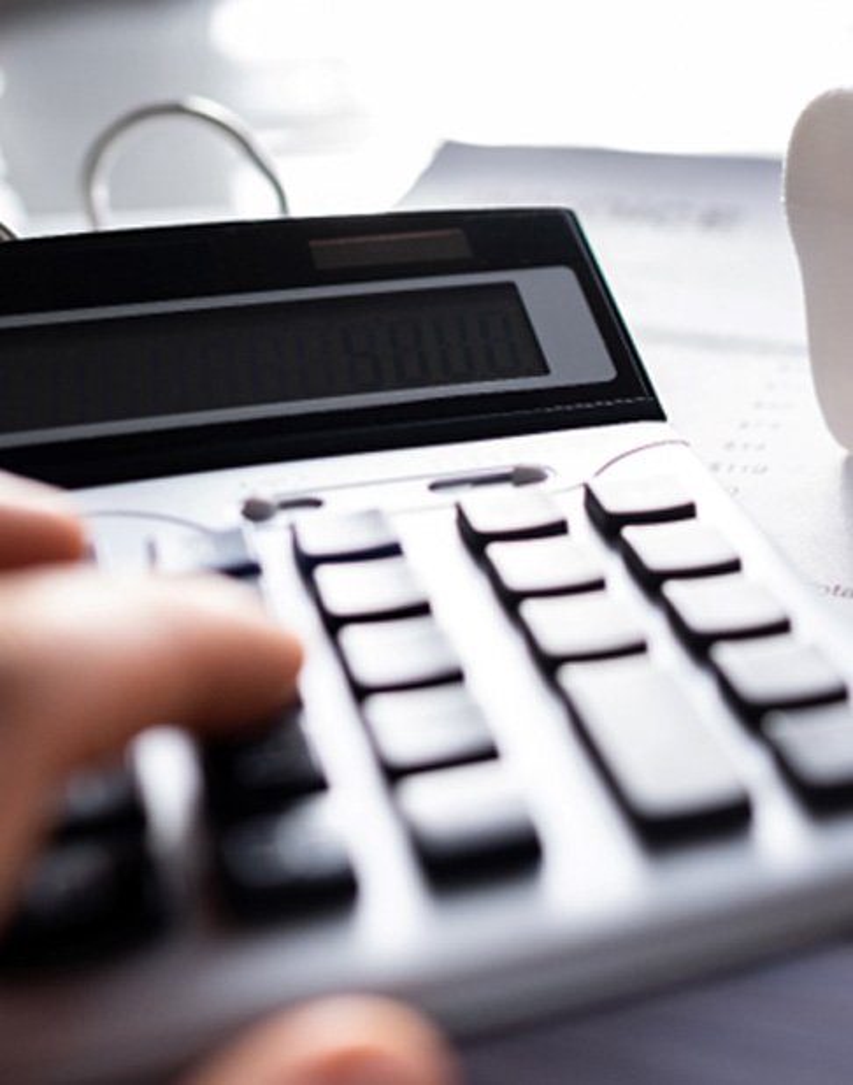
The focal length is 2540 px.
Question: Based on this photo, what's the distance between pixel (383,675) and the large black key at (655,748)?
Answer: 0.033m

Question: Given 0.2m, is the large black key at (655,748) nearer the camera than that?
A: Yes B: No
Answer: B

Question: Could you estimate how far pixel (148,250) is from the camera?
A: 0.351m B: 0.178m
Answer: A

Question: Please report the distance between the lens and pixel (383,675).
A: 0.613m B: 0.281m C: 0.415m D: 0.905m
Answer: B

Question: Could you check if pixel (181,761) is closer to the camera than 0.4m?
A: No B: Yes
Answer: B

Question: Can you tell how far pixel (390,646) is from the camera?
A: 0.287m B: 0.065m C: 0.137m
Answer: A

